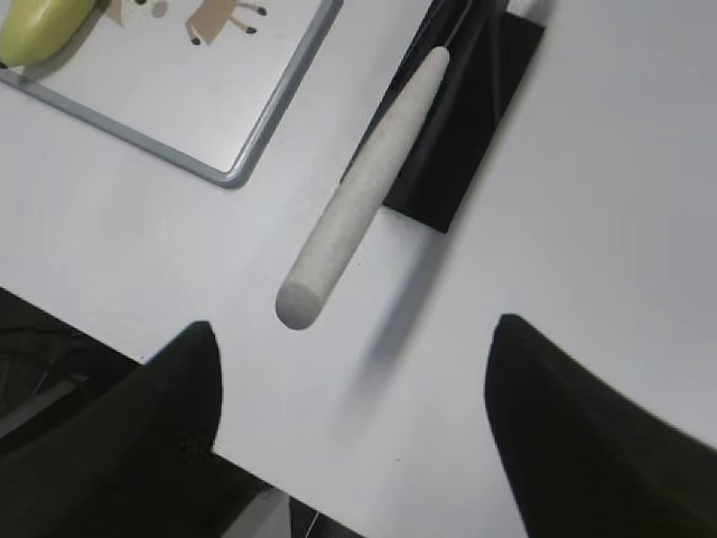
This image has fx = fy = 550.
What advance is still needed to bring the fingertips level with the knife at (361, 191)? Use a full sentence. Only counting the approach direction, the knife at (361, 191) is forward of the fingertip plane by 100 mm.
